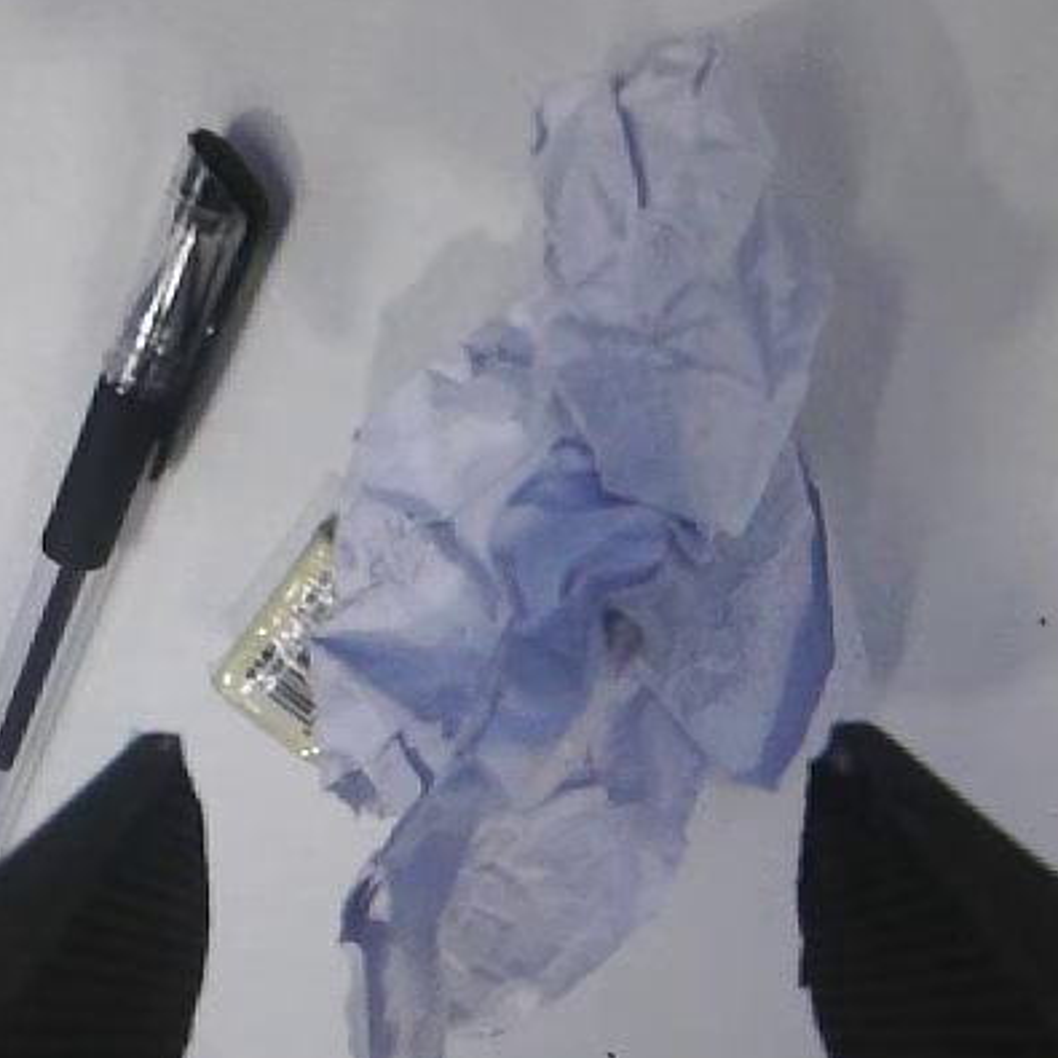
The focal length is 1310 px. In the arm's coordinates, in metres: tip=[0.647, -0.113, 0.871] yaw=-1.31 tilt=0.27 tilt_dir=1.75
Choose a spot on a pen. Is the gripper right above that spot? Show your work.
Pen: pixel (218, 212)
Going straight down, the gripper lands at: (507, 736)
Error right in the picture ≈ -0.055 m
Error up in the picture ≈ 0.035 m
Picture right, in the arm's axes = (cos(yaw), sin(yaw)) = (cos(-1.31), sin(-1.31)) = (0.258, -0.966)
Picture up, in the arm's axes = (-sin(yaw), cos(yaw)) = (0.966, 0.258)
Move = error right × picture right + error up × picture up = -0.055 × (0.258, -0.966) + 0.035 × (0.966, 0.258) = (0.020, 0.062) m
Goal = tip + move = (0.647, -0.113) + (0.020, 0.062) = (0.667, -0.051) m
Distance to move = √(0.020² + 0.062²) = 0.065 m
Lined up (within 0.02 m)? 0.065 ≥ 0.02, so no
